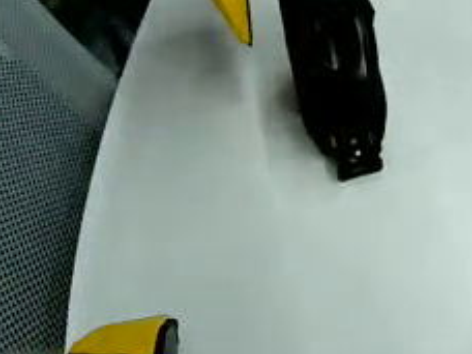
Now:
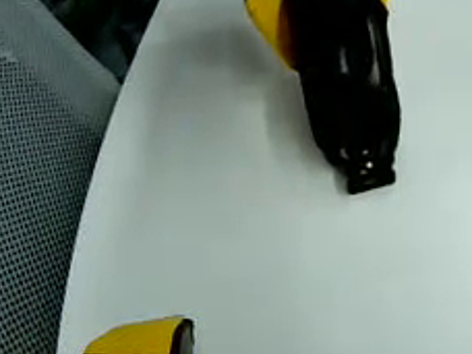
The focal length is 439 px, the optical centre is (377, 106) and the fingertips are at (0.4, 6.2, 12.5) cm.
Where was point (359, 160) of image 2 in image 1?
[348, 148]
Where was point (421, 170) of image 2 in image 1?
[407, 161]
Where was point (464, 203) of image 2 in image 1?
[448, 193]
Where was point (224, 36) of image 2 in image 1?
[219, 33]
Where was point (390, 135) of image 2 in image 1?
[377, 126]
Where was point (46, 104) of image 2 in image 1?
[46, 100]
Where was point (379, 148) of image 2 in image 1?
[367, 137]
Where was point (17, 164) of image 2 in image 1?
[18, 159]
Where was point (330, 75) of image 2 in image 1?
[323, 72]
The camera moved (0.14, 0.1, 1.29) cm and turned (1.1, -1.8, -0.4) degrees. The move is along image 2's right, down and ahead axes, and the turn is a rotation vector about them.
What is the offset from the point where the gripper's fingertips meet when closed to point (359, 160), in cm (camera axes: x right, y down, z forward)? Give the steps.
In image 1: (348, 148)
Lens distortion: small
Corrected for the turn = (348, 148) rotated by (-1.1, 1.8, 0.4) degrees = (361, 156)
Parallax in y = 156 - 160 = -4 px, too small to triangulate
Depth ≈ 20.7 cm
Right of the camera = (x - centre x) × depth / focal length = (359 - 377) × 20.7 / 439 = -0.8 cm
Down from the camera = (y - centre y) × depth / focal length = (160 - 106) × 20.7 / 439 = 2.5 cm
From the fingertips = (right, down, depth) - fingertips = (-0.8, 2.5, 20.7) - (0.4, 6.2, 12.5) = (-1.2, -3.7, 8.2) cm
Is that point where the fingertips would close? no
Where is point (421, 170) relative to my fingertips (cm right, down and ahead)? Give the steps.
In image 1: (407, 161)
Lens distortion: small
Corrected for the turn = (407, 161) rotated by (-1.1, 1.8, 0.4) degrees = (421, 170)
Parallax in x = 421 - 421 = 0 px, too small to triangulate
Depth ≈ 21.6 cm
Right of the camera = (x - centre x) × depth / focal length = (421 - 377) × 21.6 / 439 = 2.2 cm
Down from the camera = (y - centre y) × depth / focal length = (170 - 106) × 21.6 / 439 = 3.1 cm
From the fingertips = (right, down, depth) - fingertips = (2.2, 3.1, 21.6) - (0.4, 6.2, 12.5) = (1.8, -3.1, 9.1) cm
Is that point where the fingertips would close? no
